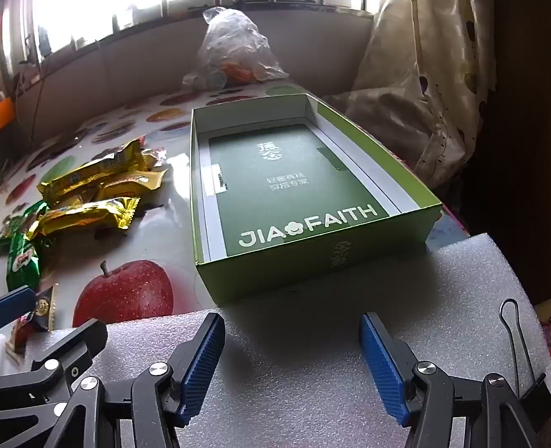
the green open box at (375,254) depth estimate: 146 mm
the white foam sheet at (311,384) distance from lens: 99 mm
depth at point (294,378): 102 mm
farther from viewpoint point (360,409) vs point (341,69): point (341,69)
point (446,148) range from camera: 479 mm
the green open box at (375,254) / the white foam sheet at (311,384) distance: 85 mm
